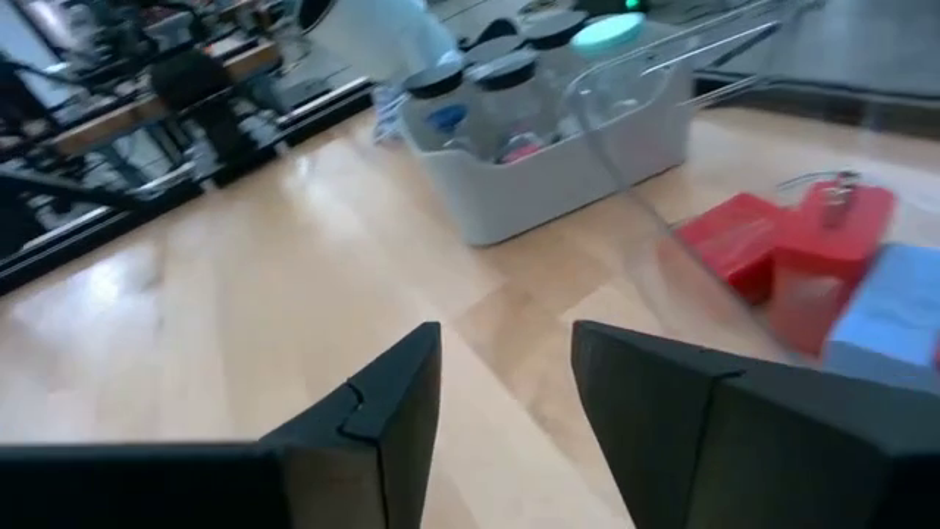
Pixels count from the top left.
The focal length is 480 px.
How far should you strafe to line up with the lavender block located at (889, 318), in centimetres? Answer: 12.7 cm right
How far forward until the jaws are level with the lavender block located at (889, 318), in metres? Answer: 0.043 m
